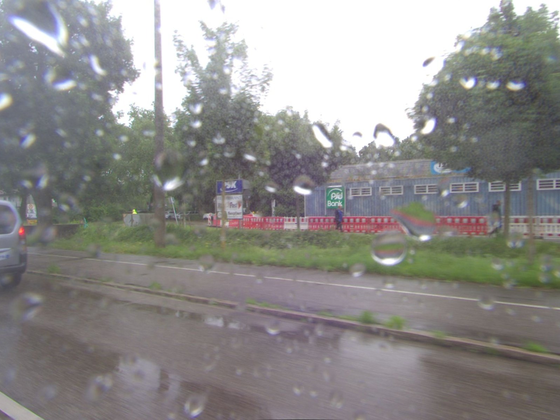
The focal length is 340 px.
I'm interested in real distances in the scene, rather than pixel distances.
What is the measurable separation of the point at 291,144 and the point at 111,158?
8.76m

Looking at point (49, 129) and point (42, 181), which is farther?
point (42, 181)

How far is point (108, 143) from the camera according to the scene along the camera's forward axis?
17.5 m

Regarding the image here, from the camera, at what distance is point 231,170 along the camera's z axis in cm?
1162

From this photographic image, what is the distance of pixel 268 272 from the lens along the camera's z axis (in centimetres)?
843

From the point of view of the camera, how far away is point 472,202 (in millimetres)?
27402

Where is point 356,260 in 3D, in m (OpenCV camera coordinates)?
(1.96, 1.24, 8.68)

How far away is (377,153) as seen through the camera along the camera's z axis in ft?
234

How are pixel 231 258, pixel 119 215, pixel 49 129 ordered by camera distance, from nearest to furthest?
pixel 231 258, pixel 49 129, pixel 119 215

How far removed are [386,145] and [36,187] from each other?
69.5 meters

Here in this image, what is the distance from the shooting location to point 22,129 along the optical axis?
16.0m

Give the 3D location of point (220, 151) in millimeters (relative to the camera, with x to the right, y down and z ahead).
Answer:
(-1845, -1774, 10903)

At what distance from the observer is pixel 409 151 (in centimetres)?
5879

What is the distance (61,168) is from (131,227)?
9.71 metres

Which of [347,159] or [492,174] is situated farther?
[347,159]

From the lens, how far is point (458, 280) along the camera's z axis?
23.0ft

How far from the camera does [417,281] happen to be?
7.38 meters

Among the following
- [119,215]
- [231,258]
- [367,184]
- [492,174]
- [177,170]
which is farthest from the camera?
[119,215]

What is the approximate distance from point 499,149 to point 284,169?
12114 millimetres

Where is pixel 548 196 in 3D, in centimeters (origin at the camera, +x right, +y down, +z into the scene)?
(2009, -95, 2465)

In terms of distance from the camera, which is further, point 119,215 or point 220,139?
point 119,215

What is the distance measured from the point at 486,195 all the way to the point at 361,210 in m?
10.6

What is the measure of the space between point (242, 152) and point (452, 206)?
23.3 m
